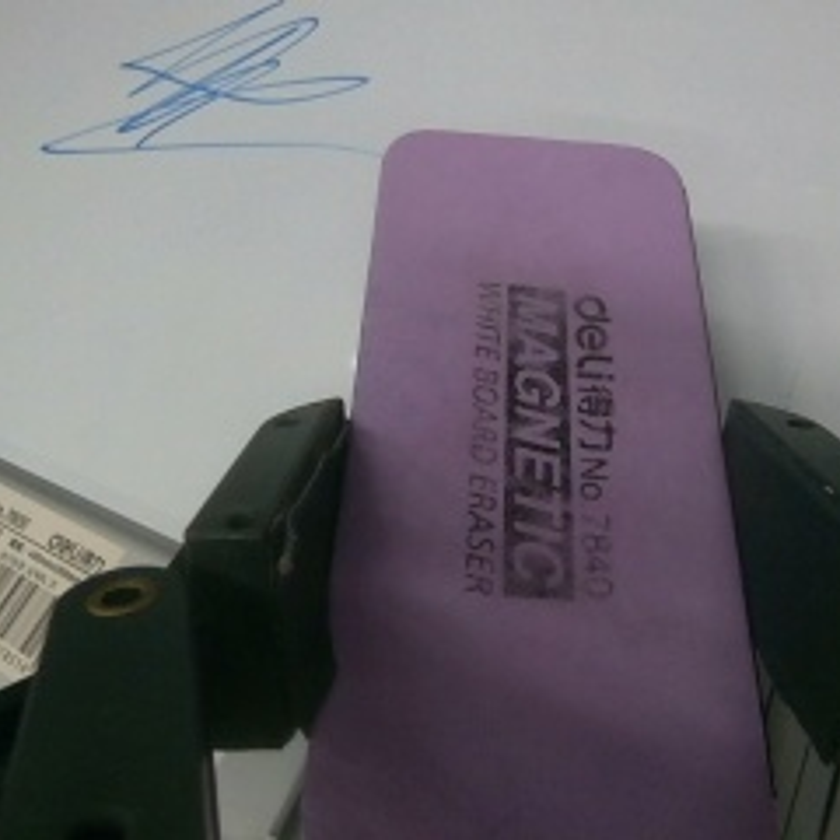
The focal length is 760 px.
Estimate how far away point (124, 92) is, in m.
0.254
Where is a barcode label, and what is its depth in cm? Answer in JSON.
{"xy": [1, 551], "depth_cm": 16.2}
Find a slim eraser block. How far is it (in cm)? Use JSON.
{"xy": [537, 712], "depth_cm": 7.8}
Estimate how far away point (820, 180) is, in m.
0.155
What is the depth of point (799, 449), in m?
0.082
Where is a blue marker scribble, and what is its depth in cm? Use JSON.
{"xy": [218, 68], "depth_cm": 24.3}
